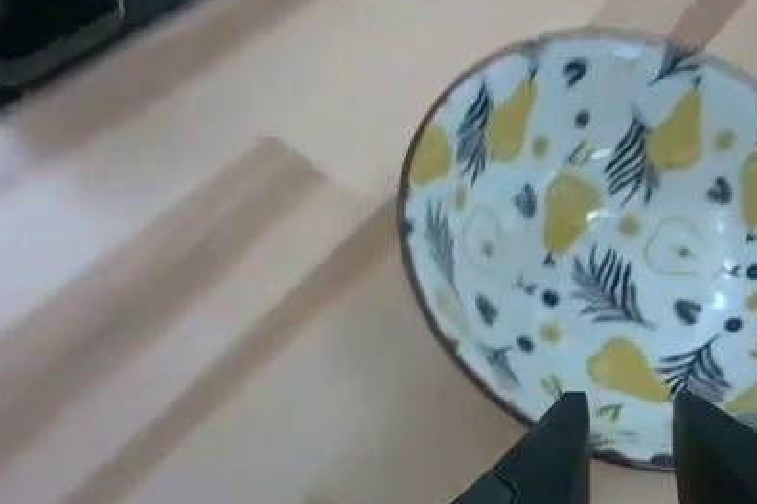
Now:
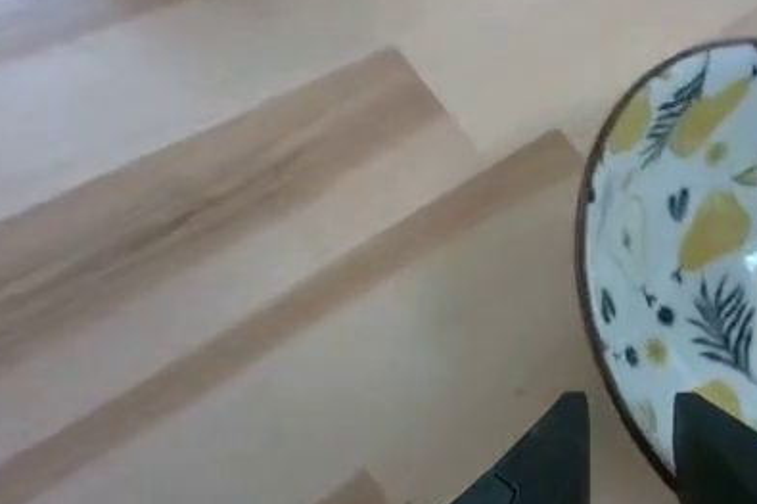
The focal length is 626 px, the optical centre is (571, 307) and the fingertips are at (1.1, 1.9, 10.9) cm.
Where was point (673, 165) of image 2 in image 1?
[504, 171]
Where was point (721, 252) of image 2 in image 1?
[582, 226]
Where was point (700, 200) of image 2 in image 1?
[545, 189]
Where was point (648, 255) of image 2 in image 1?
[514, 254]
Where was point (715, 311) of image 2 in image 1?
[595, 278]
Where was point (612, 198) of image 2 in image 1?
[448, 220]
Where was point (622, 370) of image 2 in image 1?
[515, 359]
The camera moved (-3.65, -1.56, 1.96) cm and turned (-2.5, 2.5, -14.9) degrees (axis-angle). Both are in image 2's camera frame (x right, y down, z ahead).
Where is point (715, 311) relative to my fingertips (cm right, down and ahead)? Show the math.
Match in image 1: (595, 278)
Lens distortion: small
With the camera's turn undone = (595, 278) rotated by (2.5, -2.5, 14.9) degrees = (578, 255)
Parallax in x = 578 - 715 = -137 px
Pixels from centre = 578 - 571 = 7 px
Depth = (focal length * move right - pixels from centre * move ahead) / parallax = (626 * (-3.65) - 7 * 1.96) / (-137) = (-2284.9 - 13.72) / (-137) = -2298.62 / (-137) = 16.8 cm
Right of the camera = (x - centre x) * depth / focal length = (715 - 571) * 16.8 / 626 = 3.9 cm
Down from the camera = (y - centre y) * depth / focal length = (311 - 307) * 16.8 / 626 = 0.1 cm
From the fingertips = (right, down, depth) - fingertips = (3.9, 0.1, 16.8) - (1.1, 1.9, 10.9) = (2.8, -1.8, 5.9) cm
Would closing now pinch that exact spot? no
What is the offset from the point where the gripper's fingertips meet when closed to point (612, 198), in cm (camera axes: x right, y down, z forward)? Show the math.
Match in image 1: (448, 220)
Lens distortion: small
With the camera's turn undone = (448, 220) rotated by (2.5, -2.5, 14.9) degrees = (449, 159)
Parallax in x = 449 - 612 = -163 px
Pixels from centre = 449 - 571 = -122 px
Depth = (focal length * move right - pixels from centre * move ahead) / parallax = (626 * (-3.65) - (-122) * 1.96) / (-163) = (-2284.9 - (-239.12)) / (-163) = -2045.78 / (-163) = 12.6 cm
Right of the camera = (x - centre x) * depth / focal length = (612 - 571) * 12.6 / 626 = 0.8 cm
Down from the camera = (y - centre y) * depth / focal length = (198 - 307) * 12.6 / 626 = -2.2 cm
From the fingertips = (right, down, depth) - fingertips = (0.8, -2.2, 12.6) - (1.1, 1.9, 10.9) = (-0.3, -4.1, 1.7) cm
Would closing now pinch that exact spot? no
